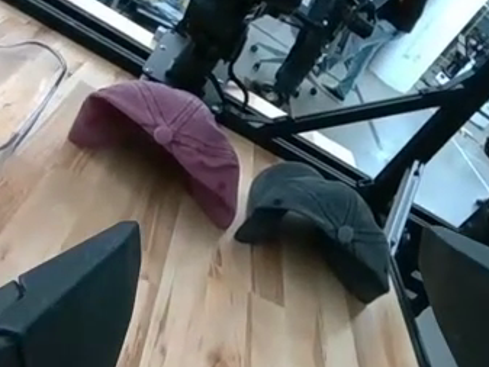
Someone facing the camera is told to glance toward the maroon hat. With 12 o'clock straight ahead, should they glance nearer 9 o'clock or 3 o'clock? -> 3 o'clock
The maroon hat would fall on which page of a book spread, left or right, if the image is printed as-is? -> left
